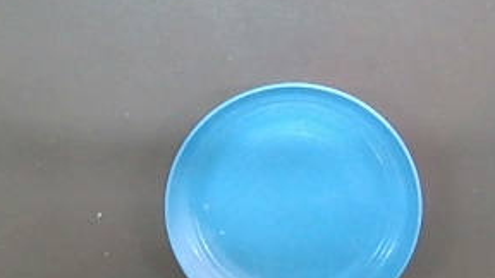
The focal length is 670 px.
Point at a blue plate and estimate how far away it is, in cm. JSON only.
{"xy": [293, 199], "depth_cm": 53.1}
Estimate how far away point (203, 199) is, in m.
0.53
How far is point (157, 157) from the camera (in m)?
0.53
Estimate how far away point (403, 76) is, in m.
0.52
